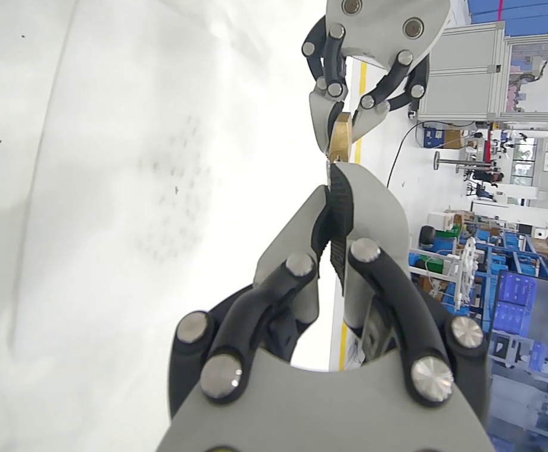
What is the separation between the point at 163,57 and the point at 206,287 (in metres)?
0.251

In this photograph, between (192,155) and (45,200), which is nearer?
(45,200)

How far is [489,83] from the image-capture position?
2.155 meters

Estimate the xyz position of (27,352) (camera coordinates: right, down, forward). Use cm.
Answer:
(-19.1, 9.9, 24.3)

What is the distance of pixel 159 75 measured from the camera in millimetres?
260

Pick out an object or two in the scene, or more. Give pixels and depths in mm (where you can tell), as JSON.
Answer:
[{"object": "key", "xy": [329, 167]}, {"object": "padlock", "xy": [341, 135], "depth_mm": 166}]

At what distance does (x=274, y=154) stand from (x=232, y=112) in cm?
9.0

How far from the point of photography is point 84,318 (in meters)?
0.269

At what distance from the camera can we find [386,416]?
5.4cm

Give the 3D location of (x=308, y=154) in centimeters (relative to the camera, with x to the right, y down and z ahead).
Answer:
(5.7, -11.5, 45.0)

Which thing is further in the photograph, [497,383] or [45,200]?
[497,383]

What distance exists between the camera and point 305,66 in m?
0.403

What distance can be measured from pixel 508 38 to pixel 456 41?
0.453 m

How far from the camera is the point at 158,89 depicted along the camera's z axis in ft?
0.859

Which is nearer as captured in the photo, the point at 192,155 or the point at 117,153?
the point at 117,153

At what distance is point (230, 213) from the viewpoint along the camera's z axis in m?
0.358

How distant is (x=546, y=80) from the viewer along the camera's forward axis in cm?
201.7

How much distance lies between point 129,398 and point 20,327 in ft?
0.440
